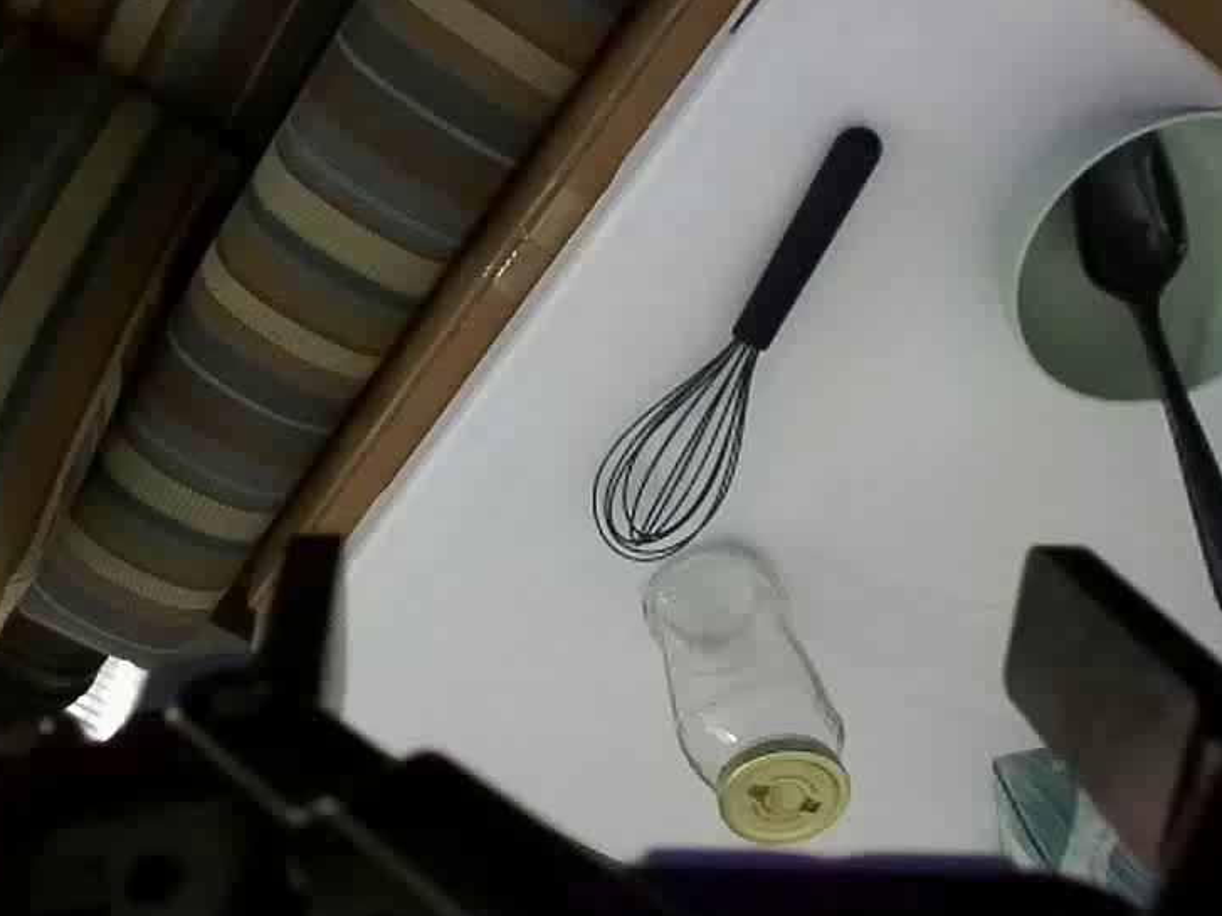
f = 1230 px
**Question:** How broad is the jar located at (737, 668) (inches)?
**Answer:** 3 inches, roughly.

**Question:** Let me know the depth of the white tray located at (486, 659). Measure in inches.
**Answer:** Looks like 32 inches.

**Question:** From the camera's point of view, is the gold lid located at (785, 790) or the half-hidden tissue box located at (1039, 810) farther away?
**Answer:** The half-hidden tissue box sits farther back.

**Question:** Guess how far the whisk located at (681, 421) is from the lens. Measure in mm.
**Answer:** 717 millimetres or so.

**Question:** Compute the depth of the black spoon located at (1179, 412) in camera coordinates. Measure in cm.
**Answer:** 62 centimetres from the camera.

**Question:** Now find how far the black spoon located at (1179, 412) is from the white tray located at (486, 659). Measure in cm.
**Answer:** My estimate is 42 centimetres.

